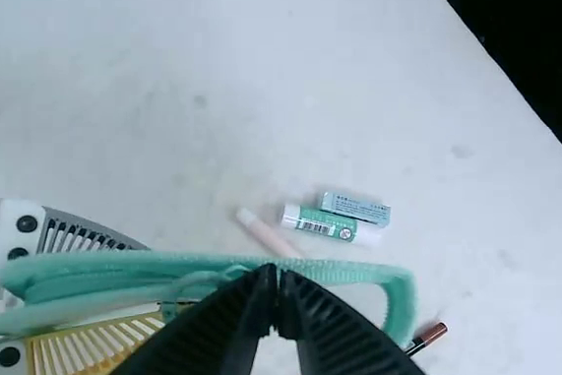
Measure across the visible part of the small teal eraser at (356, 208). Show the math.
True span ~ 5.8 cm
Endpoints: (322, 198), (389, 218)
Span in pixels = sqrt((389 - 322)**2 + (218 - 198)**2) = 70 px
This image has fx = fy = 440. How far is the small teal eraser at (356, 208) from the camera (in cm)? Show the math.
Depth = focal length * true span / span in pixels = 440 * 5.8 / 70 = 36.5 cm
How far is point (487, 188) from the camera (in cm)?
39.0
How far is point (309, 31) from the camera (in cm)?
38.6
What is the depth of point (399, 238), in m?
0.369
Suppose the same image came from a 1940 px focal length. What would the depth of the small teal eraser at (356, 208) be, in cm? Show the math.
Depth = focal length * true span / span in pixels = 1940 * 5.8 / 70 = 160.7 cm
